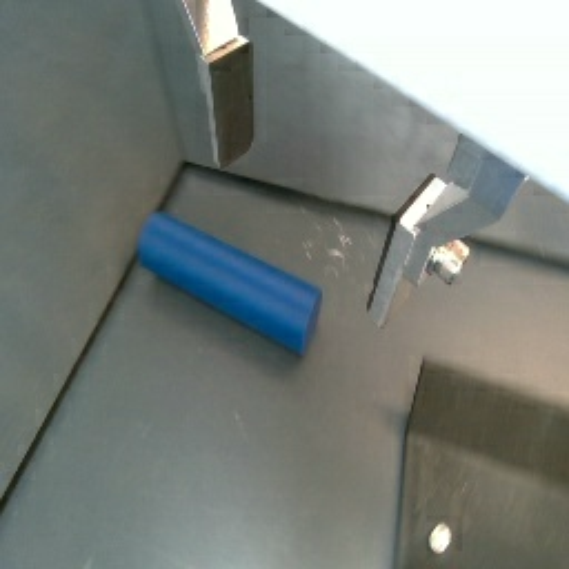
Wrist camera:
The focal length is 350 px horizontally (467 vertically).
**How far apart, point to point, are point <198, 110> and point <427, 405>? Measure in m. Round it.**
0.29

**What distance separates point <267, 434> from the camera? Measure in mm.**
248

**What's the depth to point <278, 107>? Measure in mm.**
335

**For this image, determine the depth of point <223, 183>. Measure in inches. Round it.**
14

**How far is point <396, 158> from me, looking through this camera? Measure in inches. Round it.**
12

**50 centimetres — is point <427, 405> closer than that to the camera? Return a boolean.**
True

